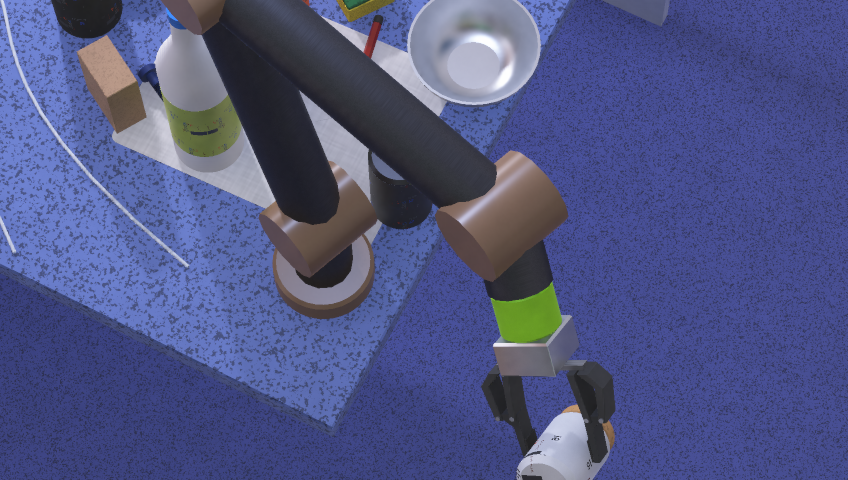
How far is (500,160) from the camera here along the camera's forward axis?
7.122 ft

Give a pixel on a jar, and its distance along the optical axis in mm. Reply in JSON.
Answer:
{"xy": [563, 450], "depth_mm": 2231}

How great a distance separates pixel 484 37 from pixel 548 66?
0.681 meters

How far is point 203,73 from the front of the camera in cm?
242.4

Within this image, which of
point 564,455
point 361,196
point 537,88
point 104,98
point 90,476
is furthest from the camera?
point 537,88

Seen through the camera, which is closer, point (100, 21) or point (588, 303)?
point (100, 21)

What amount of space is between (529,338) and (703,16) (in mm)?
1278

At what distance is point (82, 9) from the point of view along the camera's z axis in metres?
2.610

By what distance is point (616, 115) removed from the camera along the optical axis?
3.310 metres

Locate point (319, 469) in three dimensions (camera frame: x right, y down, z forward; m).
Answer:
(-0.134, 0.294, 3.117)

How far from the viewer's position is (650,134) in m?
3.298

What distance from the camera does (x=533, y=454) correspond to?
7.316 feet

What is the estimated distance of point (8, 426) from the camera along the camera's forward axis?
314.3cm

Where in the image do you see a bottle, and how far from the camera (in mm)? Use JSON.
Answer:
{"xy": [197, 102], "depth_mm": 2455}

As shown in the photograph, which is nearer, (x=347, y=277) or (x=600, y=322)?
(x=347, y=277)

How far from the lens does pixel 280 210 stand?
94.37 inches

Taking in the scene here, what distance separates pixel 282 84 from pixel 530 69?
446 millimetres

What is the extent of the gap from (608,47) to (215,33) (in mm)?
1264

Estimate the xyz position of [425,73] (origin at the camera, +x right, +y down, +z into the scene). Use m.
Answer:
(0.002, -0.180, 2.631)
